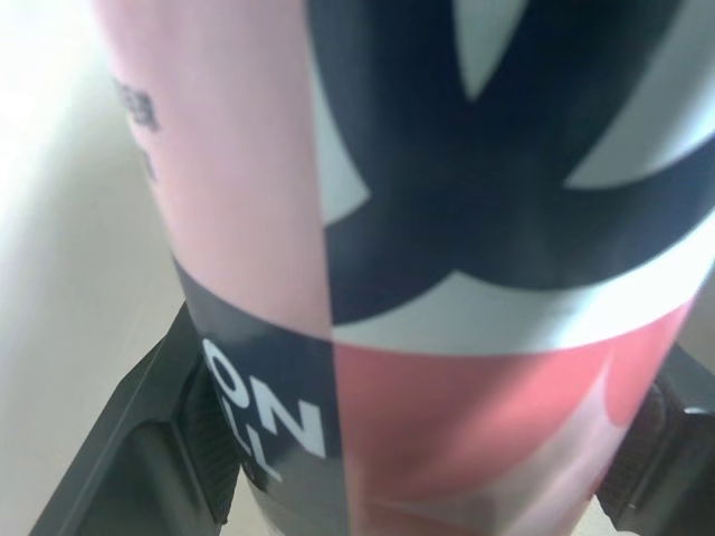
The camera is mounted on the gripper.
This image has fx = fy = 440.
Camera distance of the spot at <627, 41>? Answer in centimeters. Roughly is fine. 3 cm
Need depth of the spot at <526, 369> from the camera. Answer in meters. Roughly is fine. 0.05 m
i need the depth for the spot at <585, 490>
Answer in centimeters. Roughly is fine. 6 cm
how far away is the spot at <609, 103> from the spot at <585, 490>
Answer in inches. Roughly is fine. 2 in
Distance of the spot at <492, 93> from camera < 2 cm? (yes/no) No
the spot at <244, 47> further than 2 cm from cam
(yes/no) Yes
